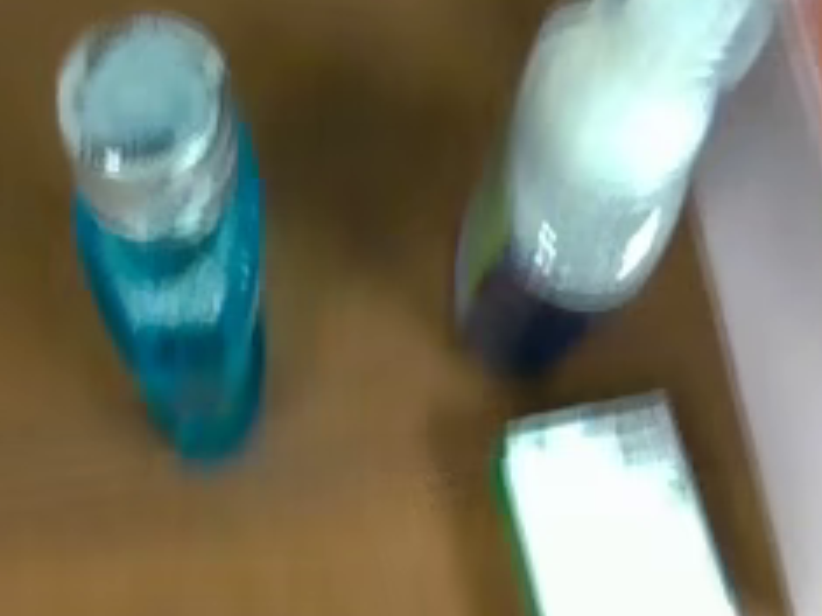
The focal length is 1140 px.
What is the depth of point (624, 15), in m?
0.248
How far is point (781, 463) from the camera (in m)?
0.352
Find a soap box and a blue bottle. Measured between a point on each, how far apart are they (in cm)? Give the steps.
Soap box: pixel (627, 572), depth ≈ 32.6 cm
Blue bottle: pixel (169, 250), depth ≈ 22.9 cm
Offset across the image ≈ 14.7 cm
Depth offset = 32.6 - 22.9 = 9.7 cm
Total distance = √(offset across the image² + depth offset²) = √(14.7² + 9.7²) = 17.6 cm
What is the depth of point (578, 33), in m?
0.263
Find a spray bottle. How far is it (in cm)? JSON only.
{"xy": [599, 145], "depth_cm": 25.9}
